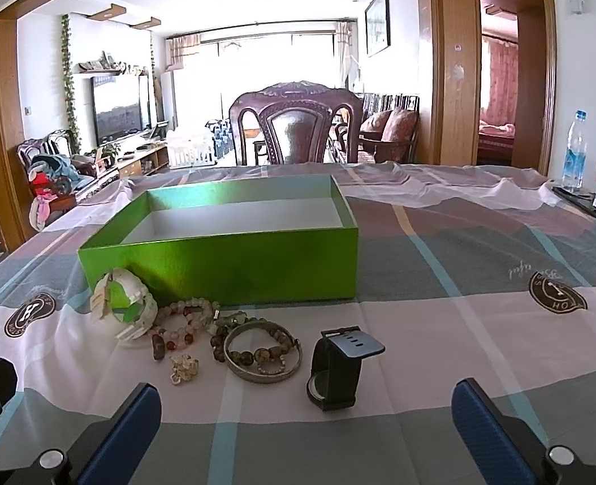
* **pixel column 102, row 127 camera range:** 3815mm
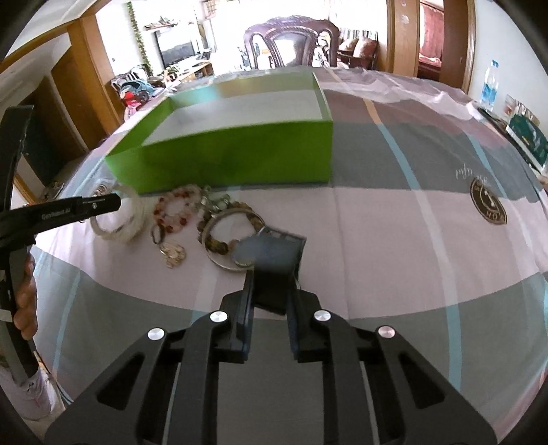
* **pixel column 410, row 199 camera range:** 188mm
